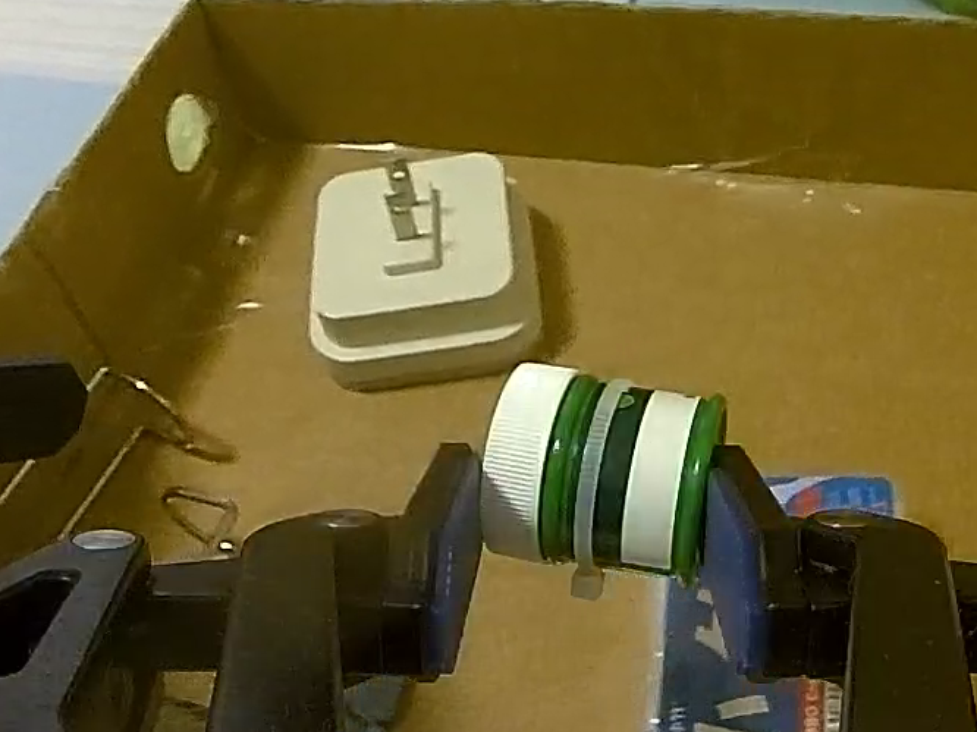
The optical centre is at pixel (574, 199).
(1) With axes x forward, y right, z down, give the vector in millimeters that goes from the camera to the white charger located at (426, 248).
Solution: (289, -43, 11)
